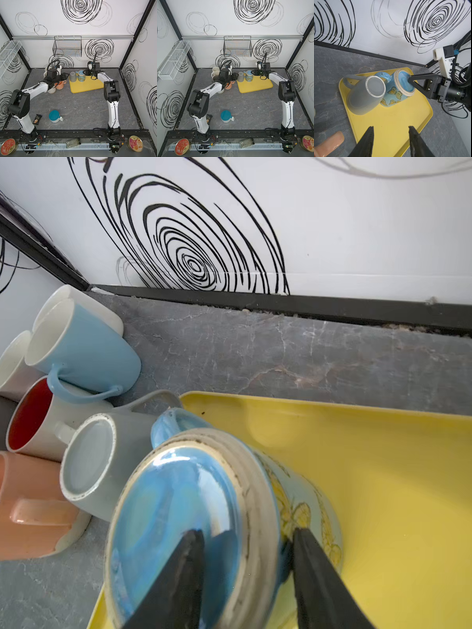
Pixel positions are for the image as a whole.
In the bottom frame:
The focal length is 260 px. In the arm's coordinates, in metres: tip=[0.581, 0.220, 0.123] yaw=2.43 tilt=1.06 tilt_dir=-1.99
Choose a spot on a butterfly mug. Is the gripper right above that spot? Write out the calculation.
Butterfly mug: pixel (172, 508)
Going straight down, the gripper lands at: (244, 542)
Offset right in the picture ≈ -0.024 m
Offset up in the picture ≈ 0.011 m
Picture right, in the arm's axes = (cos(yaw), sin(yaw)) = (cos(2.43), sin(2.43)) = (-0.757, 0.653)
Picture up, in the arm's axes = (-sin(yaw), cos(yaw)) = (-0.653, -0.757)
Move = offset right × picture right + offset up × picture up = -0.024 × (-0.757, 0.653) + 0.011 × (-0.653, -0.757) = (0.011, -0.024) m
New position = tip + move = (0.581, 0.220) + (0.011, -0.024) = (0.592, 0.196) m
Distance to move = √(0.011² + (-0.024)²) = 0.026 m
Lined up (within 0.02 m)? 0.026 ≥ 0.02, so no
